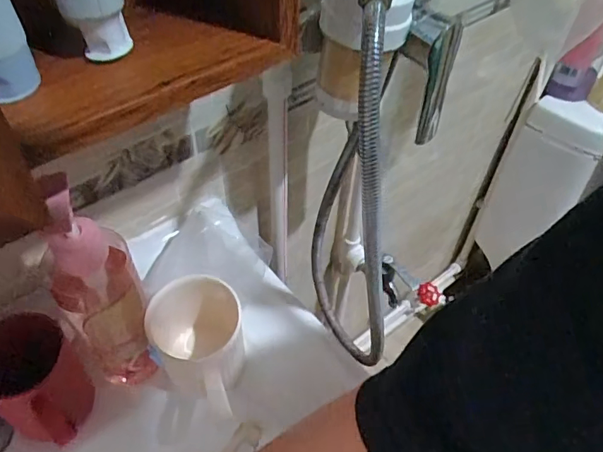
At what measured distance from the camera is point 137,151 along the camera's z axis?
1.442 feet

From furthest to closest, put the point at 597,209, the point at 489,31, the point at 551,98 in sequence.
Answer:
the point at 551,98, the point at 489,31, the point at 597,209

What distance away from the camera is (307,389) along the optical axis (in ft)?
1.506

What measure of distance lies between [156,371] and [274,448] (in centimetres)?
22.0

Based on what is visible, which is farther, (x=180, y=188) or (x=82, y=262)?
(x=180, y=188)

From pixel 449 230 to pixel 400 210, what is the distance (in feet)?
0.940

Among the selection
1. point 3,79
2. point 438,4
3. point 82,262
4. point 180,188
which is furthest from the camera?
point 438,4

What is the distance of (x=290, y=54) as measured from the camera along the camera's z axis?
33.2 centimetres

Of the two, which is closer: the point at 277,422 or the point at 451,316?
the point at 451,316

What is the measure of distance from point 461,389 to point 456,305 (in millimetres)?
44

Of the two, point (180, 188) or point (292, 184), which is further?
point (292, 184)

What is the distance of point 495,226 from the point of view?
0.989 m

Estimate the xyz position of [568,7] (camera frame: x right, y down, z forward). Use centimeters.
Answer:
(25.7, -21.1, 49.2)

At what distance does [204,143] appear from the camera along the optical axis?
0.494 meters

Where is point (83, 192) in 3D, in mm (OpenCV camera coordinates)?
(-190, -29, 431)

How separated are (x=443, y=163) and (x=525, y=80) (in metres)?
0.196

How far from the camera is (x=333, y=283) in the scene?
88.6 cm

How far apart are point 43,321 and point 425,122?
0.373 metres

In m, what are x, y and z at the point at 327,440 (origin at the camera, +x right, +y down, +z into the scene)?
(0.015, 0.126, 0.295)

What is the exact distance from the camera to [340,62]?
37.6 centimetres

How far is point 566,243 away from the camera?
0.790 feet

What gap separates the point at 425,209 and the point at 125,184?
699mm

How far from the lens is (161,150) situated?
17.98 inches
